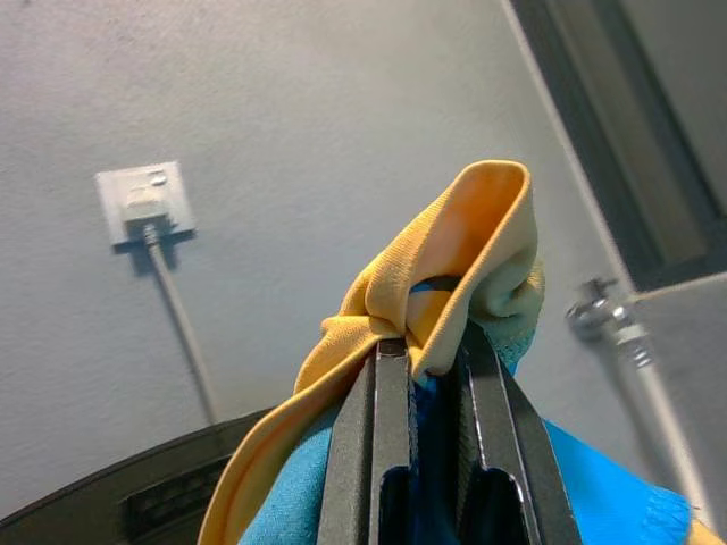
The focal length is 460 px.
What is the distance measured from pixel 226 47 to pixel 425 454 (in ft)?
2.076

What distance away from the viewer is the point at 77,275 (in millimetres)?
450

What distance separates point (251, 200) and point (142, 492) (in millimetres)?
324

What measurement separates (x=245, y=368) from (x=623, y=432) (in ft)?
1.666

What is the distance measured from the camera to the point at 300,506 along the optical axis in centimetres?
7.4

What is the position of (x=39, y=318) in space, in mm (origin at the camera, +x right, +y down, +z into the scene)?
(-307, 44, 429)

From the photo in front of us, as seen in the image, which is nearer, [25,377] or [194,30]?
[25,377]

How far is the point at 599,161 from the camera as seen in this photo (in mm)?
775

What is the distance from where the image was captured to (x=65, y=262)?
450 millimetres

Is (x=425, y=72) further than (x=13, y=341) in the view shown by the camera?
Yes

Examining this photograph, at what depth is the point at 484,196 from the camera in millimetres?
90

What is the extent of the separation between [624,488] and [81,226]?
516 millimetres

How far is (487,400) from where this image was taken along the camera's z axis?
0.076 meters

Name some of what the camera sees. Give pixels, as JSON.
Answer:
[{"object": "cord", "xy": [142, 203]}]

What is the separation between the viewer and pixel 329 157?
0.590 m

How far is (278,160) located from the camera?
0.564 metres

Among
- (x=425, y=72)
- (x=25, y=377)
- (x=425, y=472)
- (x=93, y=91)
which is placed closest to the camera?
(x=425, y=472)

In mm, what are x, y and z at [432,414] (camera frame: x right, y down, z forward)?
(12, 26, 84)
